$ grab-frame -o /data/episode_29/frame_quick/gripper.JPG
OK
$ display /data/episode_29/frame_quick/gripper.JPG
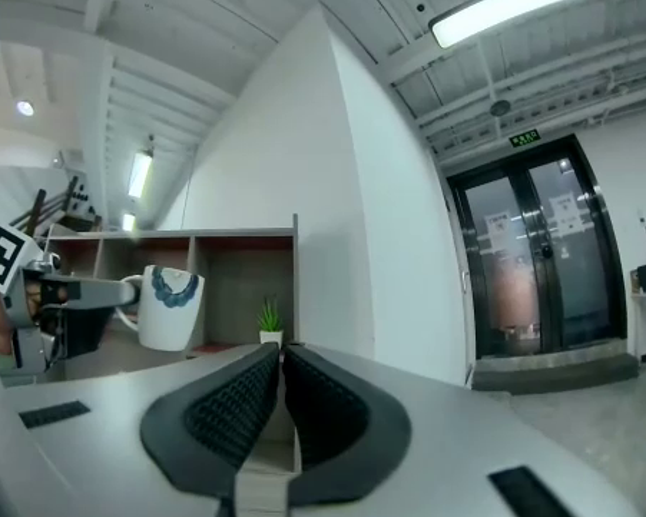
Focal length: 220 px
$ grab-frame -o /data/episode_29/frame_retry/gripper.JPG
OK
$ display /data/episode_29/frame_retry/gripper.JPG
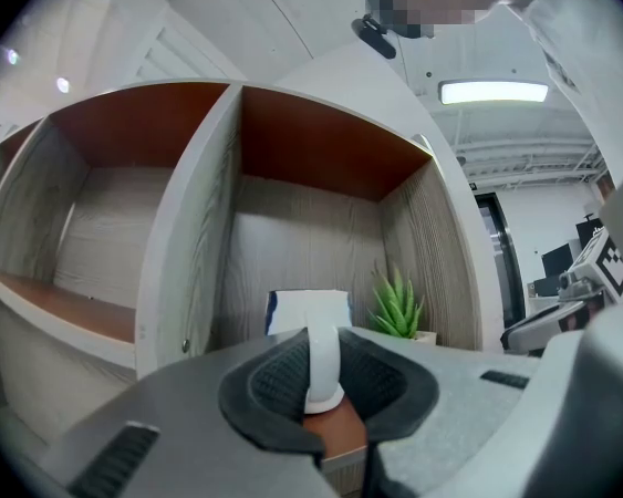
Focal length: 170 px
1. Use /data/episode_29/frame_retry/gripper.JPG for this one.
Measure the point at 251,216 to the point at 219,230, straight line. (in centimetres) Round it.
I get 7 cm.
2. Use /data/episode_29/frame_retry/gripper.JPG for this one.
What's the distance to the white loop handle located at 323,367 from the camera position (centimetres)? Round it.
The depth is 9 cm.
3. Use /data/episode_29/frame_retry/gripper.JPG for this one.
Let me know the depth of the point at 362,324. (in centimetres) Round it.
Depth: 22 cm.
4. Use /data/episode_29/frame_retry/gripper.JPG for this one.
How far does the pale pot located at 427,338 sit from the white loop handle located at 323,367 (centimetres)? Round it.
12 cm or so.
